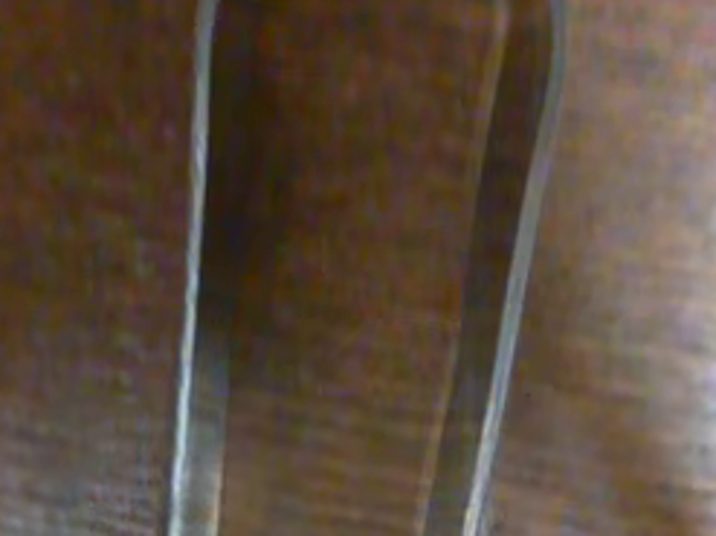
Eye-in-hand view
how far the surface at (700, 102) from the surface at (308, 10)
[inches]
1.2 in

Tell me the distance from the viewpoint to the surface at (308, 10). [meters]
0.074 m

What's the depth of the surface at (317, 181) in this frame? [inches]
3.1 in

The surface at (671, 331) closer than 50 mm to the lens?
No

